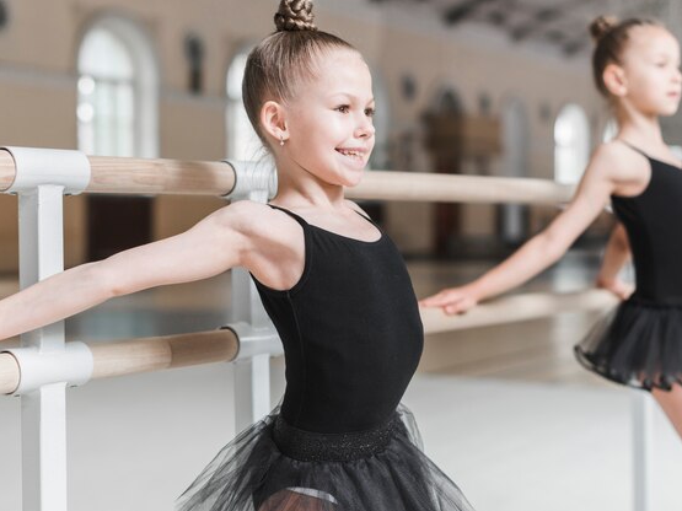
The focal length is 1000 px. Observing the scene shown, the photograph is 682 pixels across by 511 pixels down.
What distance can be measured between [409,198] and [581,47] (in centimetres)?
657

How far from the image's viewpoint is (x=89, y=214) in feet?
24.1

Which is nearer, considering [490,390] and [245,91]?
[245,91]

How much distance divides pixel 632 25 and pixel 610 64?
72 mm

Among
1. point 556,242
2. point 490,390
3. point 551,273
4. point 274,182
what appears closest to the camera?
point 274,182

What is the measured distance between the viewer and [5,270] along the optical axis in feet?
14.0

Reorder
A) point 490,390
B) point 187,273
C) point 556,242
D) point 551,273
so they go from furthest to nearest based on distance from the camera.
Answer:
point 551,273, point 490,390, point 556,242, point 187,273

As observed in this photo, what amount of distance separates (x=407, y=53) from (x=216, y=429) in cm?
557

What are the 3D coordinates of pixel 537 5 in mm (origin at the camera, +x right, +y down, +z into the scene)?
(1540, -1959, 7806)

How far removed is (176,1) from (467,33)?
2.66 metres

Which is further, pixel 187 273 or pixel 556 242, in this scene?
pixel 556 242

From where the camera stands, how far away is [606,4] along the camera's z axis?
7568 mm

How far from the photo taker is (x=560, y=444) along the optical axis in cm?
298

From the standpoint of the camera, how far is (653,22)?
1.59 metres

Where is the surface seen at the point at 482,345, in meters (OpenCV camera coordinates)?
(0.79, 0.50, 5.55)

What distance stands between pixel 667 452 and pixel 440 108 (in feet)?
18.2

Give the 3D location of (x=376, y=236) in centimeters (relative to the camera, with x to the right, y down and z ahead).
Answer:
(4, -2, 104)

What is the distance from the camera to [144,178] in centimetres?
101

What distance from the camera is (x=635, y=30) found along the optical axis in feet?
5.16

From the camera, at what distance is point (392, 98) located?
26.6 ft

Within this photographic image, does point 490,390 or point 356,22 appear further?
point 356,22

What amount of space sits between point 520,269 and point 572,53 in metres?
6.43

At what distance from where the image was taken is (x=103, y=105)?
26.8 feet
